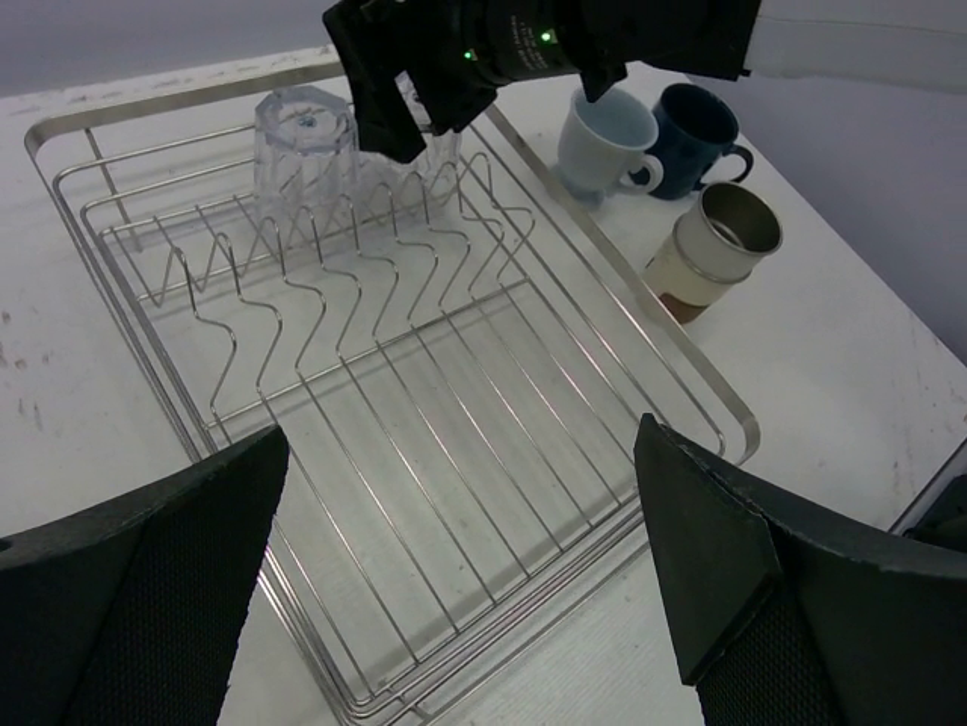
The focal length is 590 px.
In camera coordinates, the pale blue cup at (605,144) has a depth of 52.0 cm.
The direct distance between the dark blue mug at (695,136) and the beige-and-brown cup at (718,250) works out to 22.9 cm.
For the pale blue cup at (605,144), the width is 8.2 cm.
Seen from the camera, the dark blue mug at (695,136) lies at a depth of 63.5 cm.
